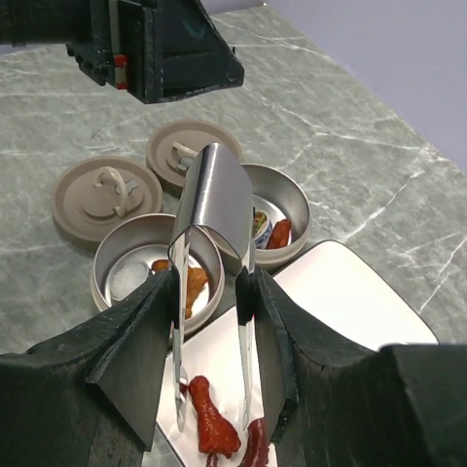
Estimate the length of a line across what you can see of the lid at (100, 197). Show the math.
Actual size ~ 11.4 cm
Edges: (56, 223), (148, 170)
Size in the image = sqrt((148 - 56)**2 + (223 - 170)**2) = 106 px
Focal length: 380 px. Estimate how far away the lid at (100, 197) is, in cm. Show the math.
Distance from the camera = focal length * actual size / size in the image = 380 * 11.4 / 106 = 40.9 cm
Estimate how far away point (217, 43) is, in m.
0.24
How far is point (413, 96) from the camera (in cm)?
57.6
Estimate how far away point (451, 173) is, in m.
0.54
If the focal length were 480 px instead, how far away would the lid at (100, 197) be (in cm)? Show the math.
Distance from the camera = focal length * actual size / size in the image = 480 * 11.4 / 106 = 51.6 cm
